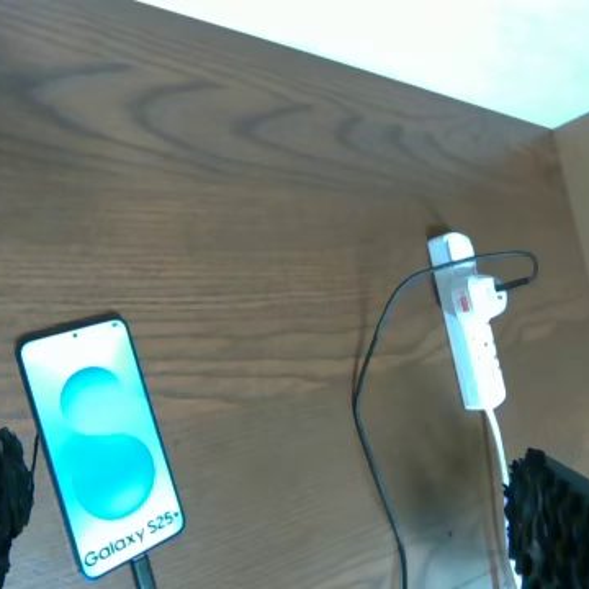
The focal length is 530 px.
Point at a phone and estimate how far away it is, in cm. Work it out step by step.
Pixel: (77, 357)
Endpoints: (66, 324), (135, 554)
Size in the image = sqrt((135 - 66)^2 + (554 - 324)^2) = 240 px
True size ≈ 16.0 cm
Distance from the camera = focal length * true size / size in the image = 530 * 16.0 / 240 = 35.3 cm
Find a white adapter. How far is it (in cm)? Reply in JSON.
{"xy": [473, 301], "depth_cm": 57.3}
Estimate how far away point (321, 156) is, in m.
0.551
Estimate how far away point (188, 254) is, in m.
0.431
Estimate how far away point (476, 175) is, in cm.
74.0
